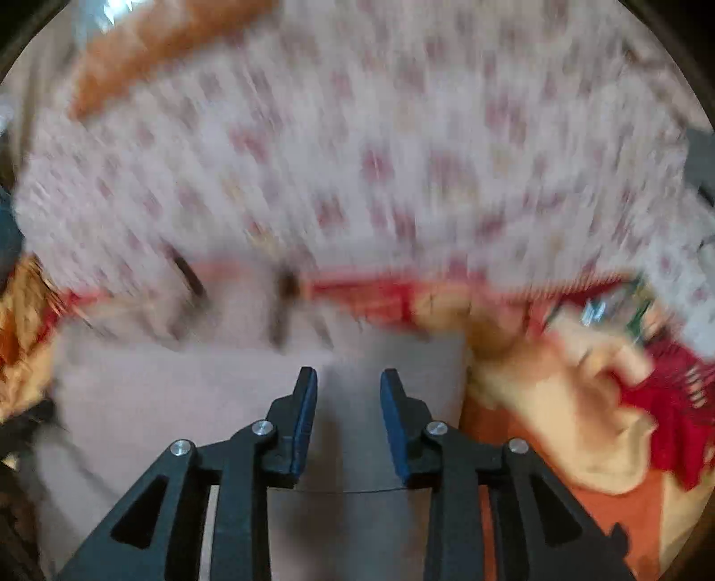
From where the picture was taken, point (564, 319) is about 0.168m away.
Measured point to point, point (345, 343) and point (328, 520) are 0.111m apart.
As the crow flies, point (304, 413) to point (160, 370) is 0.144m.
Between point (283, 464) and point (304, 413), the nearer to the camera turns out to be point (283, 464).
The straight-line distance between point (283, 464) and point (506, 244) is 0.256m.
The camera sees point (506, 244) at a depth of 0.227m.
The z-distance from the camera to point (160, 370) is 0.167m.
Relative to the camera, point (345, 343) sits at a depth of 0.180m.
